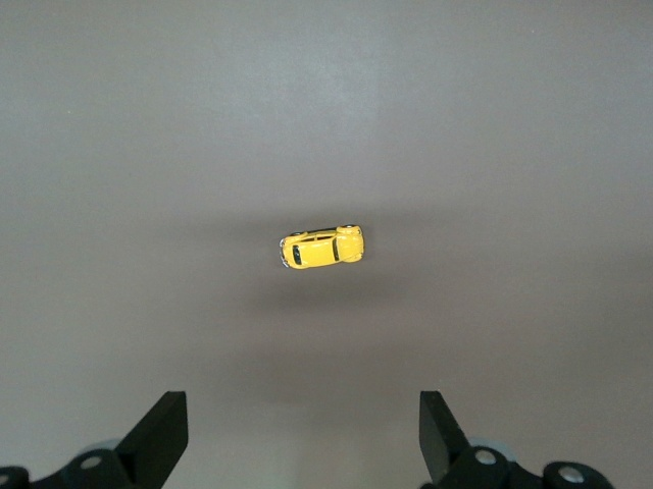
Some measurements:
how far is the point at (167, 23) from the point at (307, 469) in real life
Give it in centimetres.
65.9
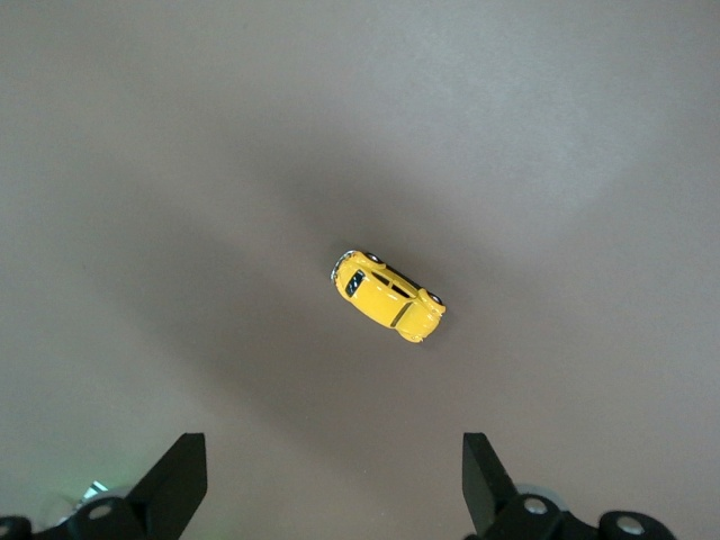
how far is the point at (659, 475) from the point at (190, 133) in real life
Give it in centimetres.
56.6
